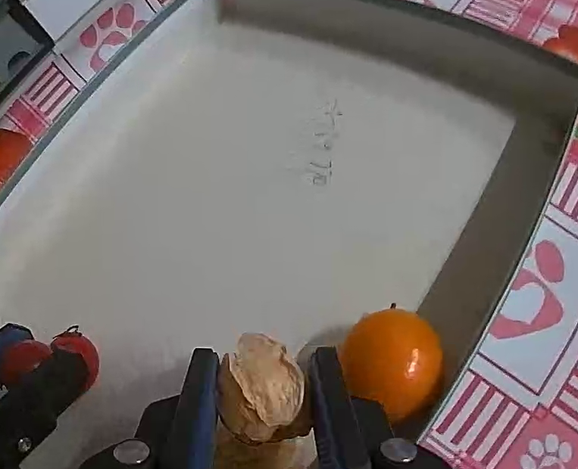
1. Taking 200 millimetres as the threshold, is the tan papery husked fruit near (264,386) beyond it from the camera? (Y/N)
N
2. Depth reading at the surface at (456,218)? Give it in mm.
171
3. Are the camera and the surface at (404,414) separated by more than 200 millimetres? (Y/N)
N
